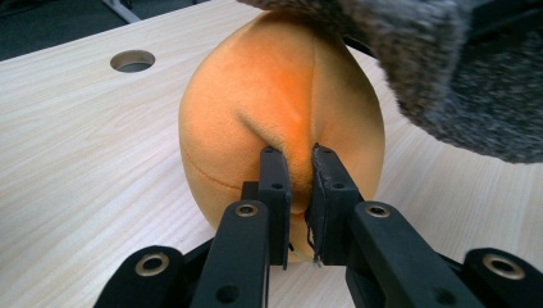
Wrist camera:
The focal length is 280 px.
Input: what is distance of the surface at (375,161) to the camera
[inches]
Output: 4.9 inches
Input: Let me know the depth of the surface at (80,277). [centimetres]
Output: 17.1 centimetres
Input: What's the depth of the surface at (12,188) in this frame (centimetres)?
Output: 20.5 centimetres
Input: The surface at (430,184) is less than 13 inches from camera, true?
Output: Yep
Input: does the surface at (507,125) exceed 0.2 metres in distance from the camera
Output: Nope
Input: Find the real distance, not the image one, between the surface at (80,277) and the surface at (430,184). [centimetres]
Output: 28.1 centimetres
